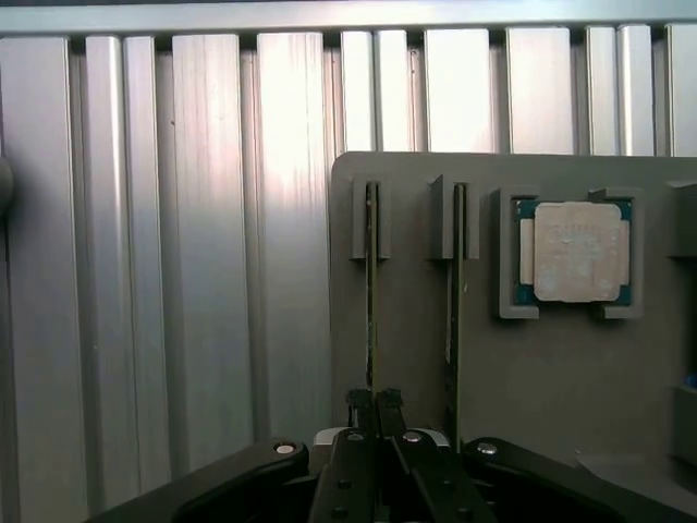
### Give your best guess for how wide the square silver processor chip is.
0.039 m

### Distance of the square silver processor chip from the lens?
0.183 m

